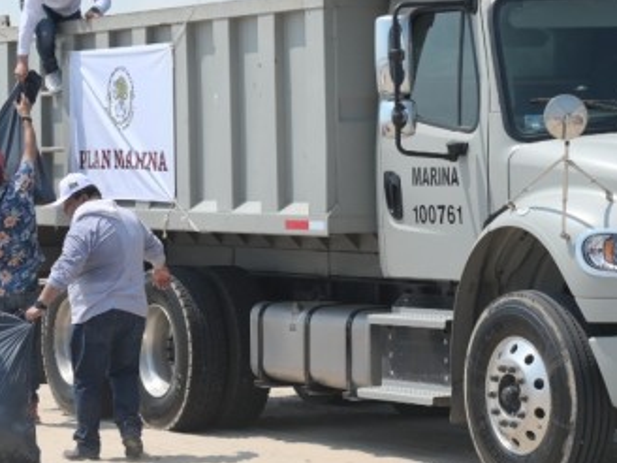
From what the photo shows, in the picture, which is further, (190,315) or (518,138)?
(190,315)

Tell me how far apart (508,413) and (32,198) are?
4817 mm

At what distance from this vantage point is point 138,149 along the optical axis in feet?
47.7

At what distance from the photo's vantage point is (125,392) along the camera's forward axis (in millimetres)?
12849

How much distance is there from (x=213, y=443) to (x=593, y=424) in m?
3.69

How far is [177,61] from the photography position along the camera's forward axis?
14033 mm

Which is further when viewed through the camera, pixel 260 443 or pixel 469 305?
pixel 260 443

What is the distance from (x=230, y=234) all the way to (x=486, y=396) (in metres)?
3.07

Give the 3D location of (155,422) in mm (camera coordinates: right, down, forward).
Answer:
(-1032, 1286, 14330)

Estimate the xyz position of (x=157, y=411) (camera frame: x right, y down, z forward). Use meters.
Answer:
(-1.02, 1.21, 14.30)

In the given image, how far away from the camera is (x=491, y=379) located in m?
11.3

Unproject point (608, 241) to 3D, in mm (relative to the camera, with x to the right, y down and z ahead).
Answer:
(1476, 49, 10641)

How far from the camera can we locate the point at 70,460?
12797 mm

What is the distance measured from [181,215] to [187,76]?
925 mm

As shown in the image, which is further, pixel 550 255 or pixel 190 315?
pixel 190 315

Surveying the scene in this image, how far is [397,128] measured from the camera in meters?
12.2

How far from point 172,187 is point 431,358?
8.75 ft

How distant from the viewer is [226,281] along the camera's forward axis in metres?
14.1

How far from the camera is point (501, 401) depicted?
11251mm

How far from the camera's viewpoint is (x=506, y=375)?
11.2m

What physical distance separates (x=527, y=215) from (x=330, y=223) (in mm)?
1811
